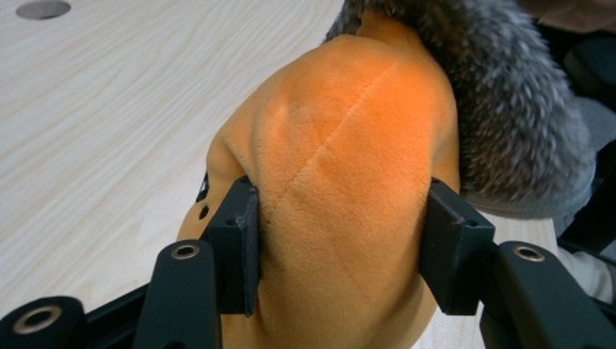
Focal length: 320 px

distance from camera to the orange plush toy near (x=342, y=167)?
Maybe 8.1 centimeters.
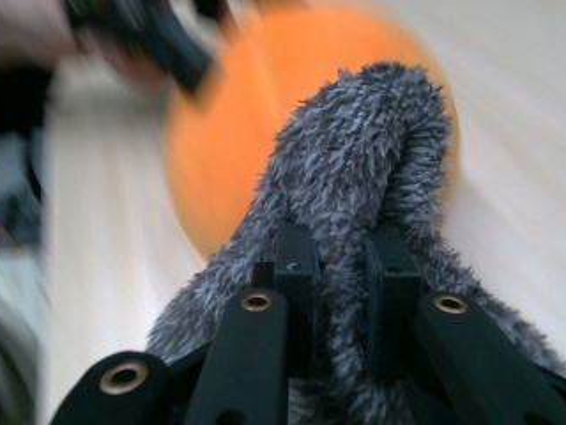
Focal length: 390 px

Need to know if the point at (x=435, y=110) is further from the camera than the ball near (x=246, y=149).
No
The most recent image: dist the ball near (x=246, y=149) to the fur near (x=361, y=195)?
Around 5.1 centimeters, point to point.
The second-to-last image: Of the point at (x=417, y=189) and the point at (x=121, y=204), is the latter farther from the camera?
Yes
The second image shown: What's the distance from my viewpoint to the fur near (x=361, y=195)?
The fur near (x=361, y=195) sits about 8.3 centimeters away.
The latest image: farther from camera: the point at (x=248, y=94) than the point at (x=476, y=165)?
No
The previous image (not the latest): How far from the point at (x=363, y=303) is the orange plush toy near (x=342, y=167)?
Just about 3.6 centimeters.
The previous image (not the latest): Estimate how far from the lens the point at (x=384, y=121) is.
I'd say 8.2 centimeters.
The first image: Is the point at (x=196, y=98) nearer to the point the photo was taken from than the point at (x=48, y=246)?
No
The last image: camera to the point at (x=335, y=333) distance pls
Close to 7.7 centimeters.
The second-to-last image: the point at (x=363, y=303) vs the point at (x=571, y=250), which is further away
The point at (x=571, y=250) is further.
